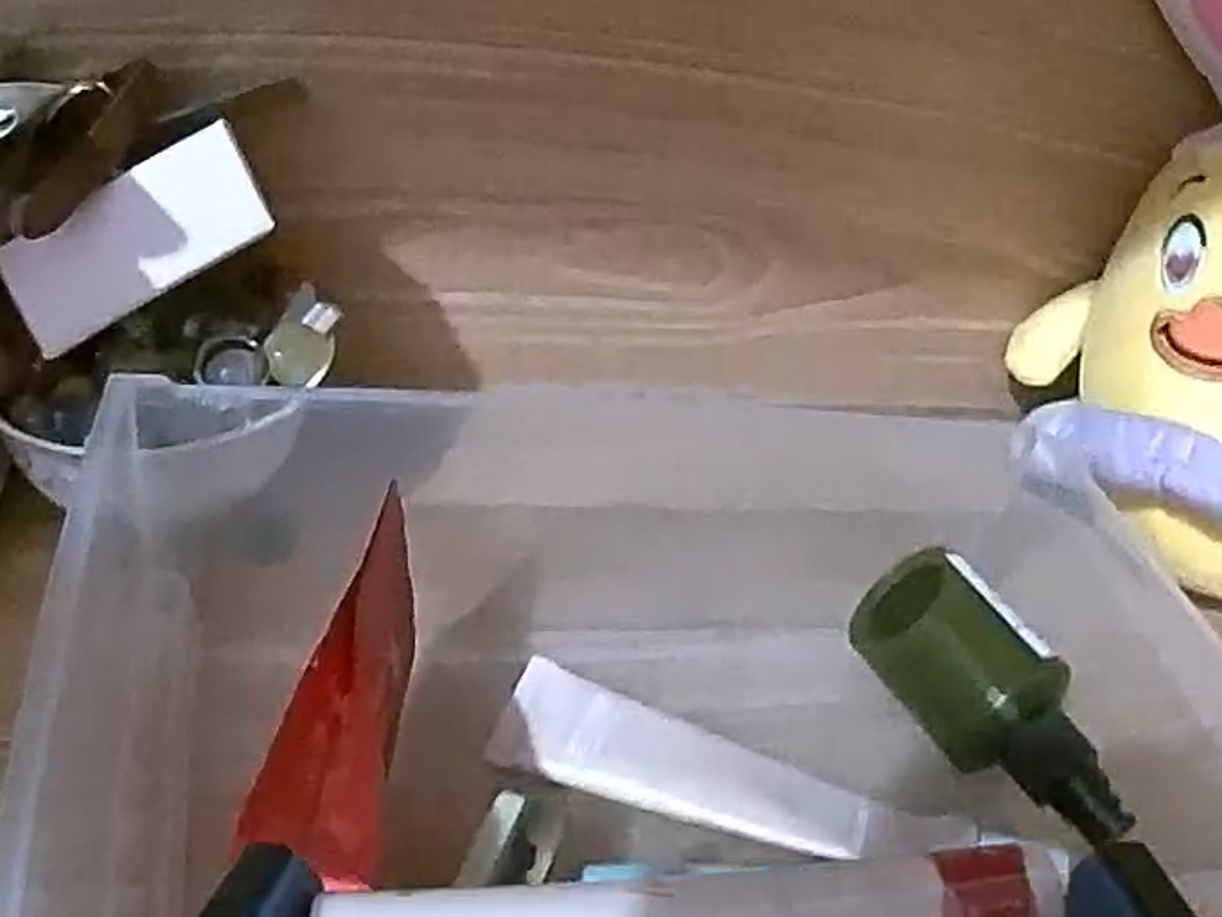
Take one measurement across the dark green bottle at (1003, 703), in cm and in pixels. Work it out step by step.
Physical span: about 3.9 cm
Endpoints: (946, 759), (1052, 657)
Span in the image = sqrt((1052 - 946)^2 + (759 - 657)^2) = 147 px
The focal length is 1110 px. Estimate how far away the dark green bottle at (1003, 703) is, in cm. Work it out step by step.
Distance from the camera = focal length * physical span / span in the image = 1110 * 3.9 / 147 = 29.4 cm
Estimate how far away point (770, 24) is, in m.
0.339
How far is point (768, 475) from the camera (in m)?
0.298
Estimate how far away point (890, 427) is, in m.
0.297
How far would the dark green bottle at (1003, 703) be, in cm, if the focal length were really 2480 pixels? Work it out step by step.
Distance from the camera = focal length * physical span / span in the image = 2480 * 3.9 / 147 = 65.8 cm
